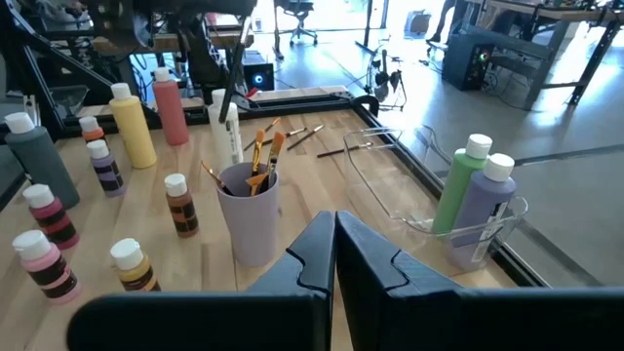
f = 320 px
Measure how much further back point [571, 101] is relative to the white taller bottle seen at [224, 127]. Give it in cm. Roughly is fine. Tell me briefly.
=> Just about 249 centimeters.
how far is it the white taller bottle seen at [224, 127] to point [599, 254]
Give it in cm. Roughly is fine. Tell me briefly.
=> The distance is about 189 centimeters.
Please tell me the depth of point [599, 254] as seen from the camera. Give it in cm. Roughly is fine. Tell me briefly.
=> Point [599, 254] sits about 151 centimeters away.
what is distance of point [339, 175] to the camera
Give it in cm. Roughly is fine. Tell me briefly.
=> The camera is 62 centimeters from point [339, 175].
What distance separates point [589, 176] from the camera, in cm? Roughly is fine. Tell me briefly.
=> Approximately 204 centimeters.
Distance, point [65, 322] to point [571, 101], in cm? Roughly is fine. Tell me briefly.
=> roughly 398 centimeters
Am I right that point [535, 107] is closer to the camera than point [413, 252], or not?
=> Nope.
